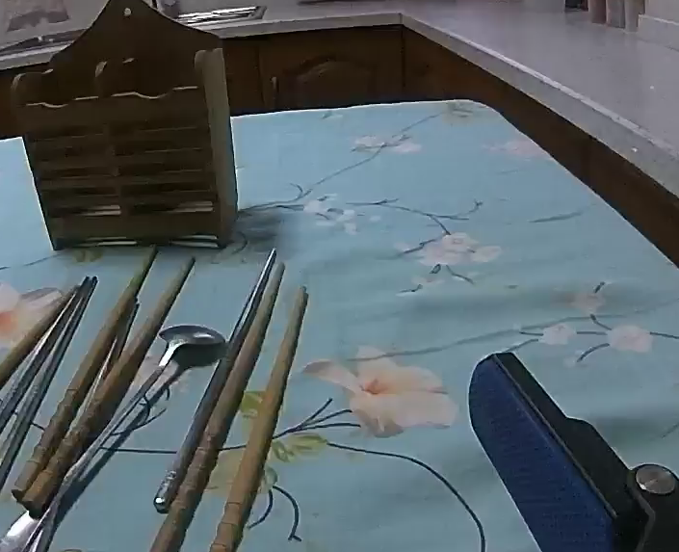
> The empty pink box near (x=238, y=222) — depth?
There isn't an empty pink box in this view.
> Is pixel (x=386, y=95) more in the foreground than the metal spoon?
no
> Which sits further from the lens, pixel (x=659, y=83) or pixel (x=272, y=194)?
pixel (x=659, y=83)
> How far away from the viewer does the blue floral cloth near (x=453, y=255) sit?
Around 15.2 inches.
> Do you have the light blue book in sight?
no
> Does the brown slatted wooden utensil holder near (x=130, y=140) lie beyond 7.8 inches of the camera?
yes
